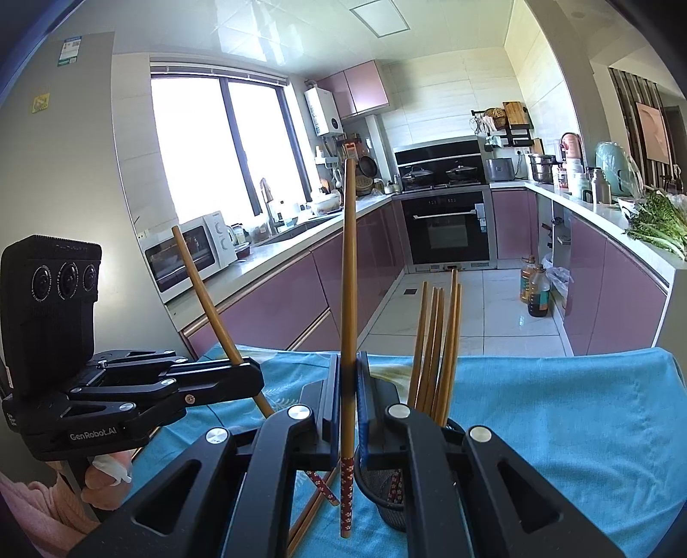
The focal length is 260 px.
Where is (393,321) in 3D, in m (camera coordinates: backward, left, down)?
(-1.871, -0.344, 0.173)

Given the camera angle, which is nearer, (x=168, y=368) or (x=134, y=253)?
(x=168, y=368)

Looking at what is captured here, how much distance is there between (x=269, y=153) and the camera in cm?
191.6

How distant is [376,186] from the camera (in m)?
2.587

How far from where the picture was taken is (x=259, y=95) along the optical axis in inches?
67.77

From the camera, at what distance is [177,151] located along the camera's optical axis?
1.163 m

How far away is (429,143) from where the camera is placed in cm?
220.1

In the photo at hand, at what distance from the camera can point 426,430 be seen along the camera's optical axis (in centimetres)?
6.8

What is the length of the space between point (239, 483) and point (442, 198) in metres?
2.365

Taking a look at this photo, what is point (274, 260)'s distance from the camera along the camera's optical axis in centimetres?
101.1

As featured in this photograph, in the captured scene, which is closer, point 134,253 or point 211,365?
point 211,365

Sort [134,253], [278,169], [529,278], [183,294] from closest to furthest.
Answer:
1. [134,253]
2. [183,294]
3. [529,278]
4. [278,169]

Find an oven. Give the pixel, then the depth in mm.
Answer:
(446,227), 2166 mm

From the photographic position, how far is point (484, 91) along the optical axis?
68.67 inches

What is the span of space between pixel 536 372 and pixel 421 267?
2267mm

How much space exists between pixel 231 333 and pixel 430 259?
79.50 inches

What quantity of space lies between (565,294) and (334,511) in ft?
5.051

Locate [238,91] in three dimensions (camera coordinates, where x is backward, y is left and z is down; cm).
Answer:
(-150.3, 85.7, -164.7)
